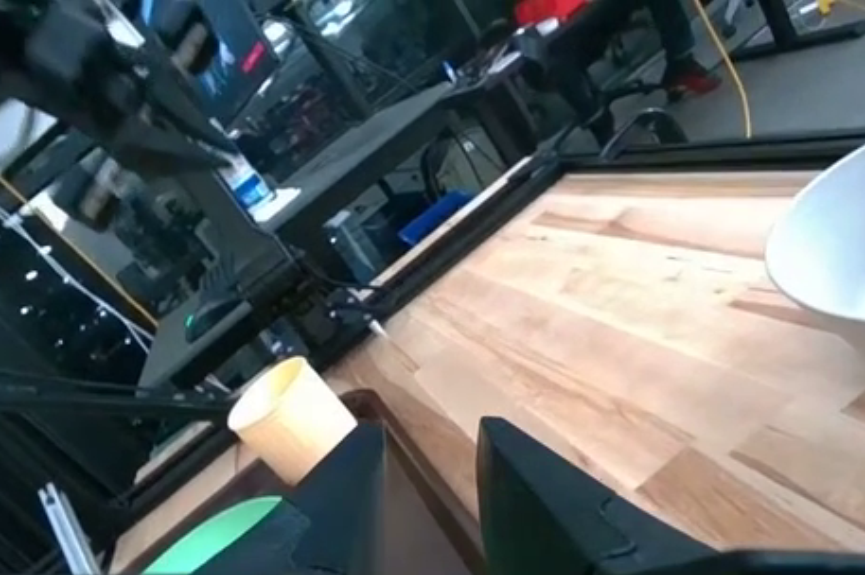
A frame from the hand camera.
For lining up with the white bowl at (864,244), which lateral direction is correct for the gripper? right
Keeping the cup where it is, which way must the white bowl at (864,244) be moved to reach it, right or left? left
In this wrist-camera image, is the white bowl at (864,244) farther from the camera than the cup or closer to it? closer
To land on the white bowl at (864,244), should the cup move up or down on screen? up
